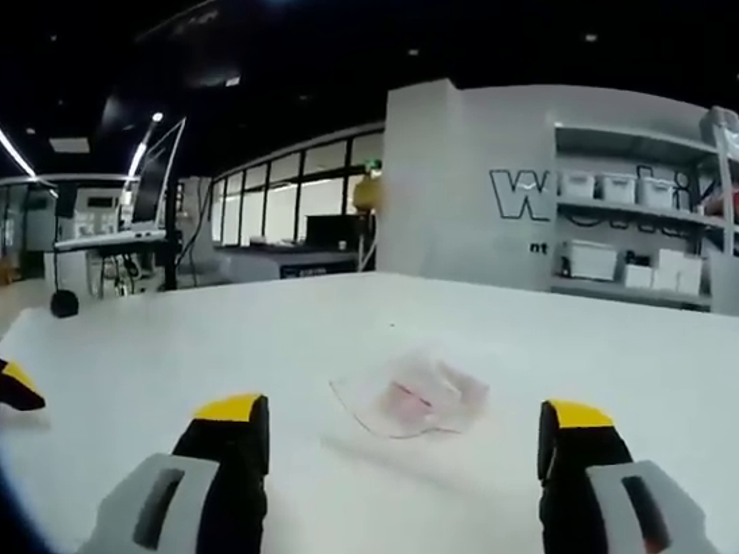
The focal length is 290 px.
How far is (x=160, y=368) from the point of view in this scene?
0.721ft

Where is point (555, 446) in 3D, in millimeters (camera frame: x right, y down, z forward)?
(55, 53, 62)

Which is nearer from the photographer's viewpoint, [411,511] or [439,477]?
[411,511]

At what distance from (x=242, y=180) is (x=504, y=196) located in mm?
4987

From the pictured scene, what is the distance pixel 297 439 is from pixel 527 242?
257.4 centimetres

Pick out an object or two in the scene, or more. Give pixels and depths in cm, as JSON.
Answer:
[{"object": "white tabletop", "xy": [191, 341], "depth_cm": 30.1}]

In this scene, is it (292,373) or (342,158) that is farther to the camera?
(342,158)

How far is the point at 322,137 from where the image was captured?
4.058 meters

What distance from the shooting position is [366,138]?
369.9cm

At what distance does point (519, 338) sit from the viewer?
36.4 centimetres

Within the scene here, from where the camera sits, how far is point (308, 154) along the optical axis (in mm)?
4327

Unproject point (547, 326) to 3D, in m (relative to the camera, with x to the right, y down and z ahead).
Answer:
(0.302, 0.086, 0.415)

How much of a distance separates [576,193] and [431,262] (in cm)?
150.0

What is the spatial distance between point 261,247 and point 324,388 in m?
2.554

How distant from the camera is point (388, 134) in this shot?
2768 mm

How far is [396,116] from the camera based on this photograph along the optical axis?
2.696m

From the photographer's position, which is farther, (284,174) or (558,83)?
(284,174)

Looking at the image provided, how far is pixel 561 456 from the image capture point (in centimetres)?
5.7
